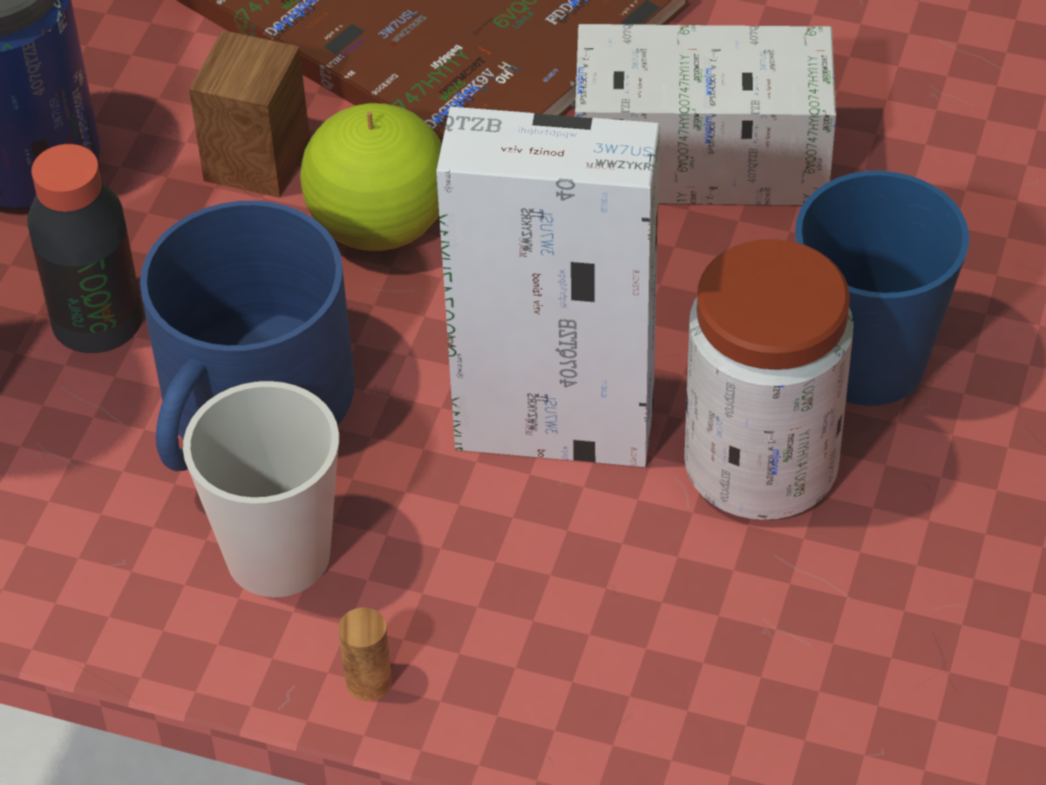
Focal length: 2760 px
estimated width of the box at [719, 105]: 0.09 meters
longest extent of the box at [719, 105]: 0.12 meters
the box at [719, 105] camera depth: 1.33 meters
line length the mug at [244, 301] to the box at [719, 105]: 0.25 meters
